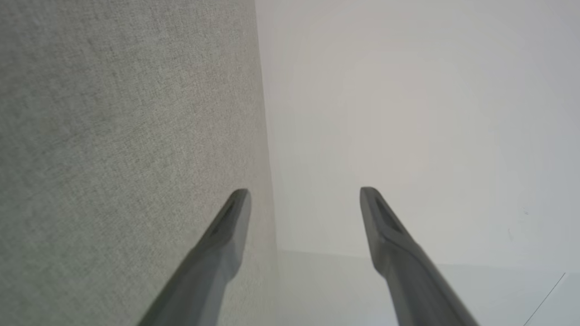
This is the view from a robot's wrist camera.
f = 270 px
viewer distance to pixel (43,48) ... 110 mm
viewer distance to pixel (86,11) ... 123 mm
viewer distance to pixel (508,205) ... 620 mm
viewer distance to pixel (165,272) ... 198 mm
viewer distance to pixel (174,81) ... 186 mm
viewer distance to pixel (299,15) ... 491 mm
